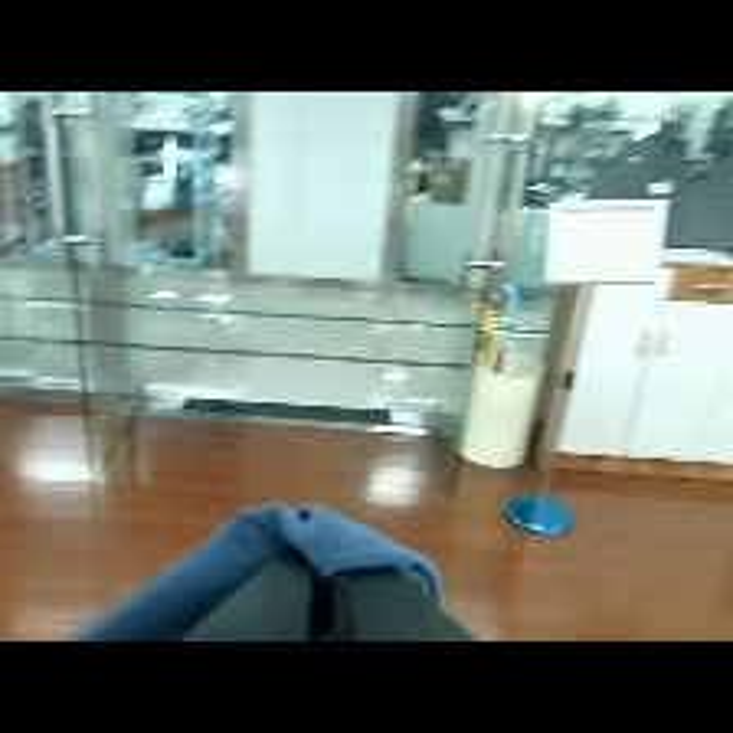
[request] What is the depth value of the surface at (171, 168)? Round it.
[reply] 182 centimetres
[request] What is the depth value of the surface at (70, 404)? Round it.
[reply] 206 centimetres
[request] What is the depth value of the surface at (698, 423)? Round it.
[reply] 205 centimetres
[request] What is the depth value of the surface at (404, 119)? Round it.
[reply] 174 centimetres
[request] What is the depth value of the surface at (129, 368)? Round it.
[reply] 207 centimetres
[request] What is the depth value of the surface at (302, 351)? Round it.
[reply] 205 centimetres
